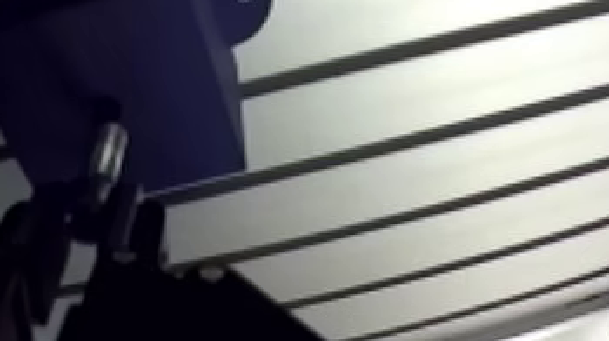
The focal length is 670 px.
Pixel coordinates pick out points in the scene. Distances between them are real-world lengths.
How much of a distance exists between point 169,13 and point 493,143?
199 millimetres

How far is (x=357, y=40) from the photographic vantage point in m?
0.28

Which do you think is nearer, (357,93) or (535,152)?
(357,93)

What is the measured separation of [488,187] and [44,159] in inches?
9.02

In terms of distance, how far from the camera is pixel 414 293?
395 mm

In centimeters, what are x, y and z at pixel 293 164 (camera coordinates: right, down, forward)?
(-0.6, -0.3, 32.5)

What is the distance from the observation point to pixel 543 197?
358 mm

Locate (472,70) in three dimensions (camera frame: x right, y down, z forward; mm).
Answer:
(78, -45, 298)

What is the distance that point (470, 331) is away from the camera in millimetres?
433

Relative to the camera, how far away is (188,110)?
0.21m

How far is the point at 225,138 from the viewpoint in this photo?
8.52 inches

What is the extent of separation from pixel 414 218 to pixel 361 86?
0.305ft

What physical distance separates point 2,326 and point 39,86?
0.10 meters

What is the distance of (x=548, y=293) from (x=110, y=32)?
343 mm

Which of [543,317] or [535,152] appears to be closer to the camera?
[535,152]

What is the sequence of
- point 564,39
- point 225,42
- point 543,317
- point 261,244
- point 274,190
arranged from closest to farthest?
point 225,42 < point 564,39 < point 274,190 < point 261,244 < point 543,317

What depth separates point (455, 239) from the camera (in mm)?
368

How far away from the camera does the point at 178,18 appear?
187 mm

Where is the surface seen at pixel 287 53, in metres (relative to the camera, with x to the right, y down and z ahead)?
(-0.007, -0.049, 0.279)

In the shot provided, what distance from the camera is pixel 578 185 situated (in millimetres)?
357

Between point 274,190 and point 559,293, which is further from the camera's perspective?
point 559,293

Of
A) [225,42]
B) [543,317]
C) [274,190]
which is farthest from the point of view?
[543,317]
